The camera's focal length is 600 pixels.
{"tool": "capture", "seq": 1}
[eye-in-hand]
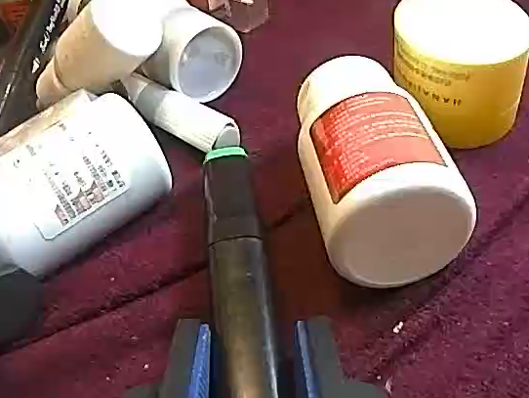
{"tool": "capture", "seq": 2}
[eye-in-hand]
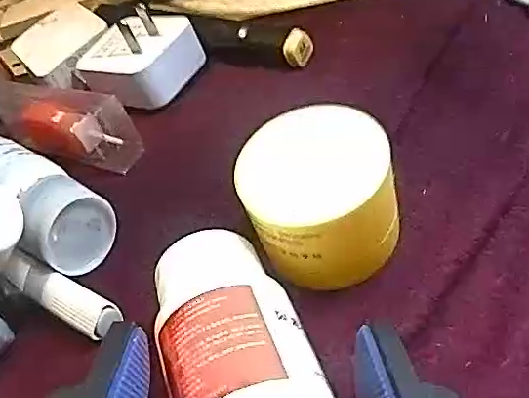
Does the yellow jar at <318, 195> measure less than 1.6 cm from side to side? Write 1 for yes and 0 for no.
0
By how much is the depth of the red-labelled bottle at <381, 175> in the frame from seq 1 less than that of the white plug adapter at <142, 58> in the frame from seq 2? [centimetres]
12.2 cm.
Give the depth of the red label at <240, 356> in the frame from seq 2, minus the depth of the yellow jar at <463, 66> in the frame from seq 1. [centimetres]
-2.8 cm.
